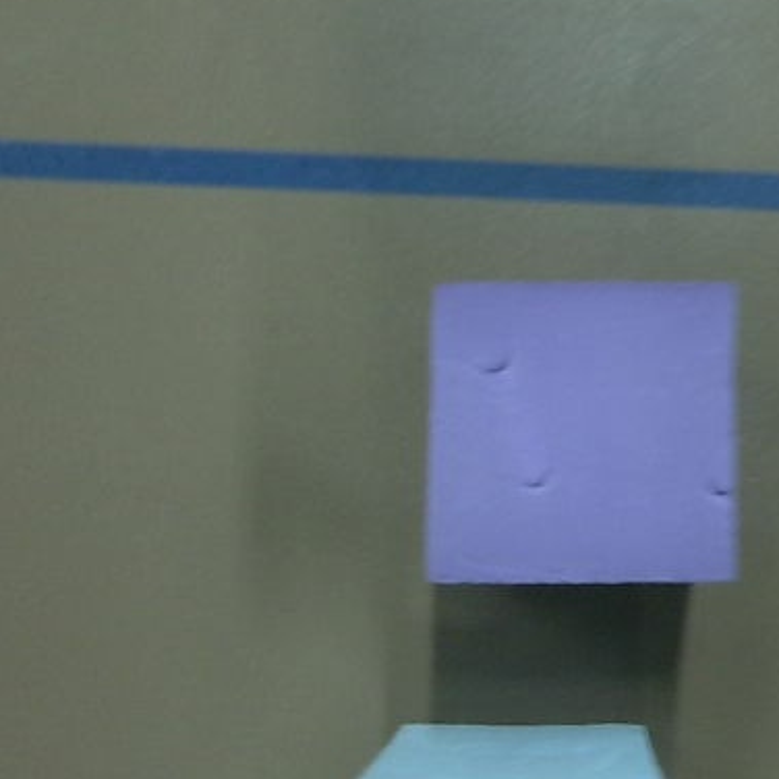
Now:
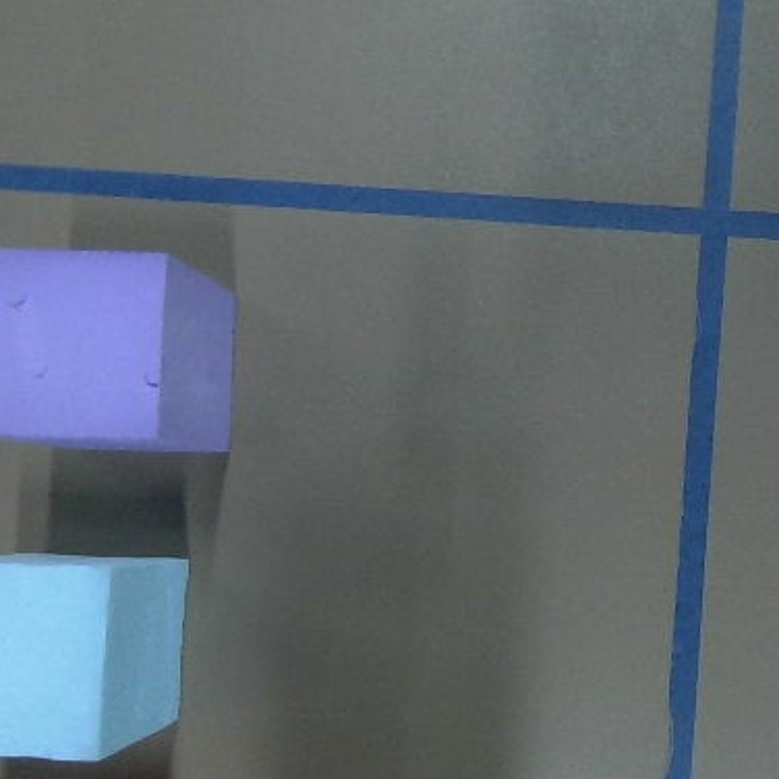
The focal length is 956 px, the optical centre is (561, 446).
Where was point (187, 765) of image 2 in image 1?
out of view
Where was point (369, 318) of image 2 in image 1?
hidden
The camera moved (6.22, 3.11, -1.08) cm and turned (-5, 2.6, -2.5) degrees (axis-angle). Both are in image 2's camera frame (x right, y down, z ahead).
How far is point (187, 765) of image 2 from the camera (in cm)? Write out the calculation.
In image 1: out of view, so can't triangulate
Estimated depth ≈ 34.9 cm
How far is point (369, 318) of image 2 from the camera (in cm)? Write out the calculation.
In image 1: hidden, so can't triangulate
Estimated depth ≈ 35.8 cm
